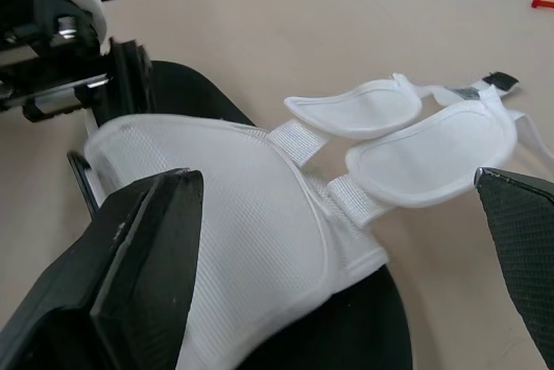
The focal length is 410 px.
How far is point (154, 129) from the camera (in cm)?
16.1
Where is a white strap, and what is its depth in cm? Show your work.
Location: (302, 141)
Edges: (283, 124), (316, 153)
Span in the image = √((316 − 283)² + (153 − 124)²) = 44 px
True span ≈ 2.3 cm
Distance = focal length × true span / span in the image = 410 × 2.3 / 44 = 21.4 cm
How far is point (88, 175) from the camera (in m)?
0.156
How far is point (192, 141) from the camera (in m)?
0.166
